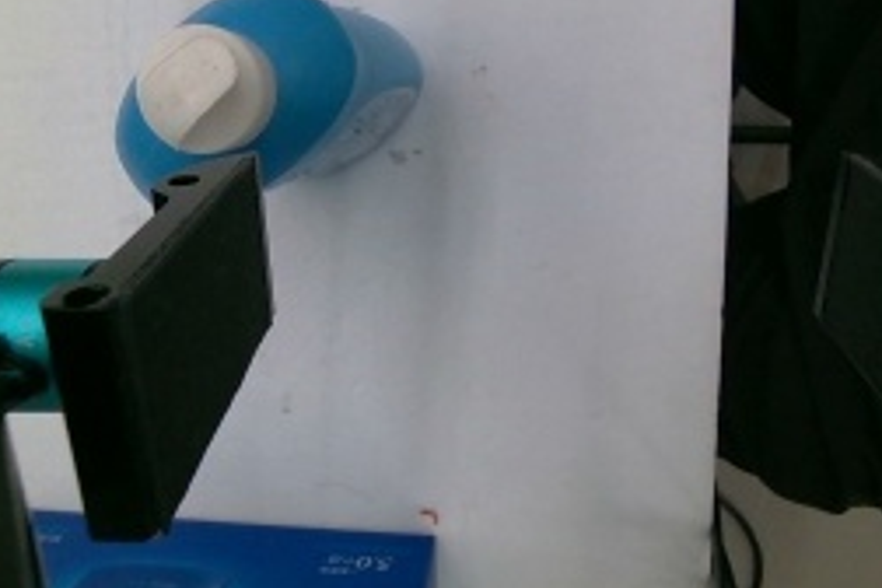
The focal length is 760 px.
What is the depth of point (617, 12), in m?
0.37
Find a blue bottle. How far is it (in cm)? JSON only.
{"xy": [281, 78], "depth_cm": 20.6}
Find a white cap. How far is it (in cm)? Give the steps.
Pixel: (204, 85)
Edges: (159, 43), (253, 137)
Apparent size = √((253 - 159)² + (137 - 43)²) = 133 px
Actual size ≈ 3.3 cm
Depth = focal length · actual size / apparent size = 760 · 3.3 / 133 = 18.9 cm
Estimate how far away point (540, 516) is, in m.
0.40
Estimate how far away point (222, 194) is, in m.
0.09
